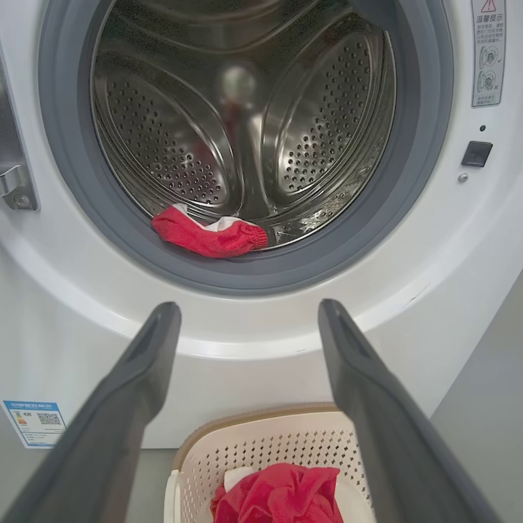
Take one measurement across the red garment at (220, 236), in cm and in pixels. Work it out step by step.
Real size ≈ 12.8 cm
Edge pixels: (153, 220), (261, 247)
Size in the image = √((261 - 153)² + (247 - 220)²) = 111 px
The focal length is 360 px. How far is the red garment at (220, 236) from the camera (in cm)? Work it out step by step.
Depth = focal length · real size / size in the image = 360 · 12.8 / 111 = 41.5 cm
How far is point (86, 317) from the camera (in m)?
0.371
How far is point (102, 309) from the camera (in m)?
0.383
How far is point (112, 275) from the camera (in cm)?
36.7
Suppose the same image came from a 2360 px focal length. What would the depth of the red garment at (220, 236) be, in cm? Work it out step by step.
Depth = focal length · real size / size in the image = 2360 · 12.8 / 111 = 272.1 cm
